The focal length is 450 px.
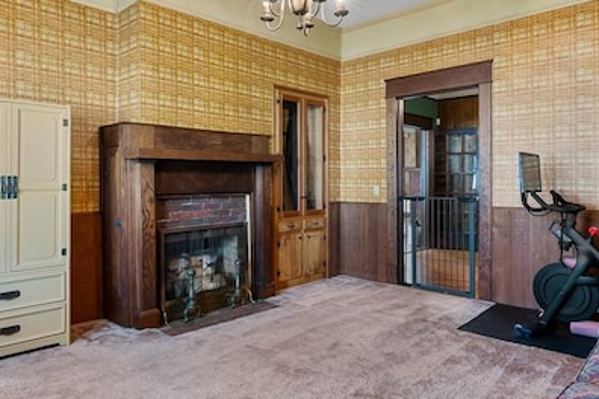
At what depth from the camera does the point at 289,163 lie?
5716 millimetres

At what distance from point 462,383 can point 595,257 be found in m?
1.85

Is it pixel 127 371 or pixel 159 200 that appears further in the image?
pixel 159 200

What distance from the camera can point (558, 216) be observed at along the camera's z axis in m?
4.52

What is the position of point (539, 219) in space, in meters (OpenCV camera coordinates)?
(2.46, 0.20, 4.62)

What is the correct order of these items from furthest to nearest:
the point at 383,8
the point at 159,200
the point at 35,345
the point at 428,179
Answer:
1. the point at 428,179
2. the point at 383,8
3. the point at 159,200
4. the point at 35,345

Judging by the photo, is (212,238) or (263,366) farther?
(212,238)

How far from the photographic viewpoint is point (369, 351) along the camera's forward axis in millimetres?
3485

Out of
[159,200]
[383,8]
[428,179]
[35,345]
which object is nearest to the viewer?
[35,345]

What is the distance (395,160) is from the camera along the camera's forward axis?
18.9ft

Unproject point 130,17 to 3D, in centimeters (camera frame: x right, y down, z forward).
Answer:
(-160, -173, 420)

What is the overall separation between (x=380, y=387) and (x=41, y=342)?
8.51 feet

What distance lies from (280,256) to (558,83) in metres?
3.55

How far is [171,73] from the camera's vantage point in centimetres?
435

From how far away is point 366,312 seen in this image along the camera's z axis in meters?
4.57

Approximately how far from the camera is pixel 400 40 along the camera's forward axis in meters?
5.67

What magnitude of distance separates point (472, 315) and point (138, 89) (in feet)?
12.7

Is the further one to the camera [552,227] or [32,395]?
[552,227]

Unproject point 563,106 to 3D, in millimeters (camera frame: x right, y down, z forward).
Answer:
(2643, -937, 4484)

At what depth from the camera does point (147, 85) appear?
4.16 meters

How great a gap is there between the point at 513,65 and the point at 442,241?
4.41 m

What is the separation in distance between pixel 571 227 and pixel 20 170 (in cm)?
459

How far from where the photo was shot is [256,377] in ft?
9.95
